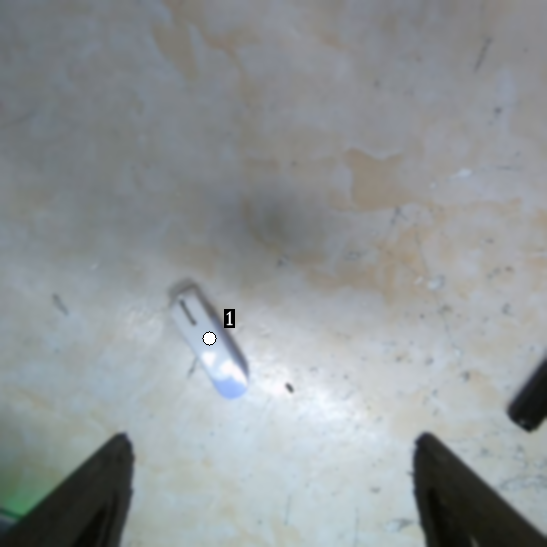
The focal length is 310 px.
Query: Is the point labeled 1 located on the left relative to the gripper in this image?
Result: Yes
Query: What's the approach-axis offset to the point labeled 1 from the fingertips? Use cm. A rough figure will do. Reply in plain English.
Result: 6cm in the pointing direction.
